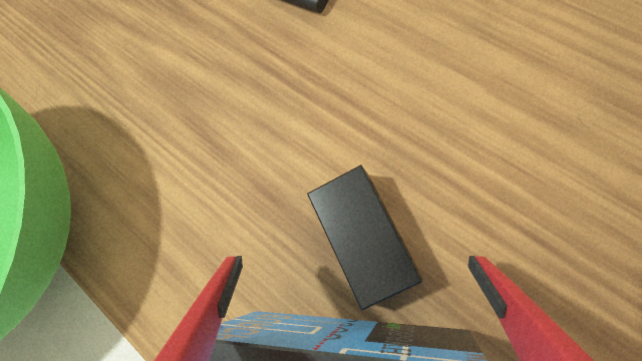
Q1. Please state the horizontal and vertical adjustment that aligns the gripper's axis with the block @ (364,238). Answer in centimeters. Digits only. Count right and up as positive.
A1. 0.5, 0.2

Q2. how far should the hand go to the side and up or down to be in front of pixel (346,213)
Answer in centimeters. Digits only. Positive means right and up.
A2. -0.2, 1.0

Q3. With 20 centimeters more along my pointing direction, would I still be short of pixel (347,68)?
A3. no

